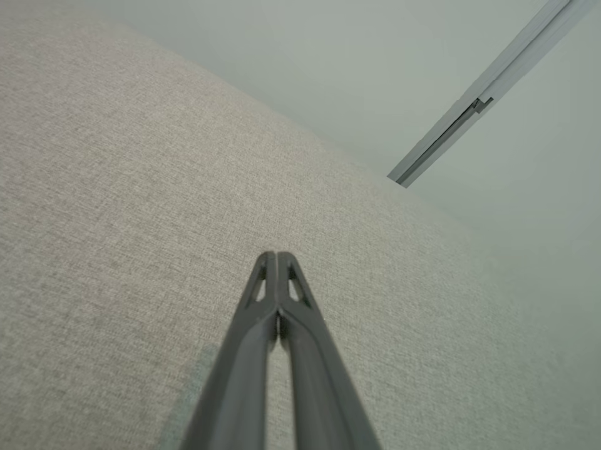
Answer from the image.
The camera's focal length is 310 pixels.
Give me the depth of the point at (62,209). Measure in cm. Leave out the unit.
14.7
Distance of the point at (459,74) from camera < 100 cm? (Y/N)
Y
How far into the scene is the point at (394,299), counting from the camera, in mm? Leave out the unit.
234
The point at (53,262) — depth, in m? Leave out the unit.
0.129
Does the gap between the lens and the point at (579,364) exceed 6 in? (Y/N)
Y
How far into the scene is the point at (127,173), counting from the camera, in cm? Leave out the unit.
18.3
